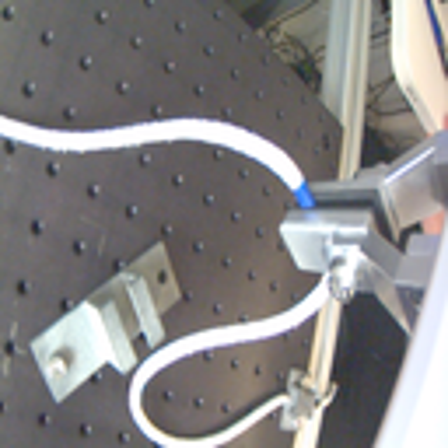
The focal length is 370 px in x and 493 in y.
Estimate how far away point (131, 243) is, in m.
0.213
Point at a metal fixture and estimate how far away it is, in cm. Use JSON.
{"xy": [103, 330], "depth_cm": 17.7}
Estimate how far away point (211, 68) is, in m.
0.249
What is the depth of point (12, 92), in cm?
17.1
